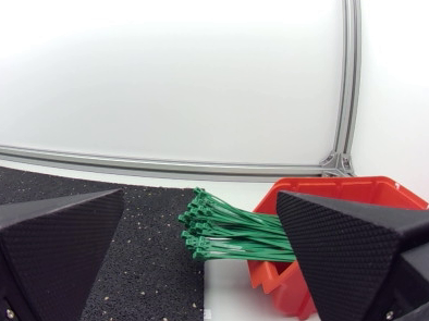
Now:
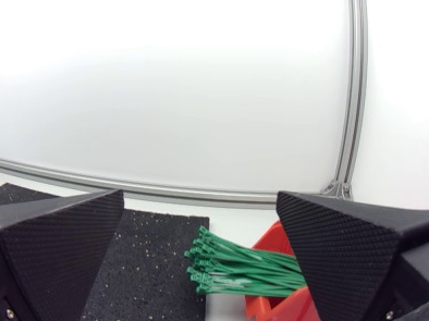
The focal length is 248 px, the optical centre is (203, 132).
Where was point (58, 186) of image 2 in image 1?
[48, 166]
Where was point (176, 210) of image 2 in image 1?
[170, 183]
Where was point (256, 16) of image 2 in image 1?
out of view
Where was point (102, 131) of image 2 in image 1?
[93, 106]
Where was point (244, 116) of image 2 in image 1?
[238, 88]
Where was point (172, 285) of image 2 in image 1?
[166, 257]
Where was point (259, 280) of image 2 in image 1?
[263, 243]
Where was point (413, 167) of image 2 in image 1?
[414, 132]
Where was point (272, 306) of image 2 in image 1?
[280, 271]
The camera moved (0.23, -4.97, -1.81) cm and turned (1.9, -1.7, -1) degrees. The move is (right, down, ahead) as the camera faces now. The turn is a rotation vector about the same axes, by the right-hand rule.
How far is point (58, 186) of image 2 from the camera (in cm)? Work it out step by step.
In image 1: (48, 166)
Lens distortion: too large to triangulate
Depth: about 63.2 cm
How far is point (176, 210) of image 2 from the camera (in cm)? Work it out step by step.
In image 1: (170, 183)
Lens distortion: small
With the camera's turn undone = (170, 183) rotated by (-1.9, 1.7, 1) degrees = (176, 191)
Parallax in y = 191 - 210 = -19 px
Pixels from centre = 191 - 132 = 59 px
Depth = (focal length * move down - pixels from centre * move ahead) / parallax = (248 * (-4.97) - 59 * (-1.81)) / (-19) = (-1232.56 - (-106.79)) / (-19) = -1125.77 / (-19) = 59.3 cm
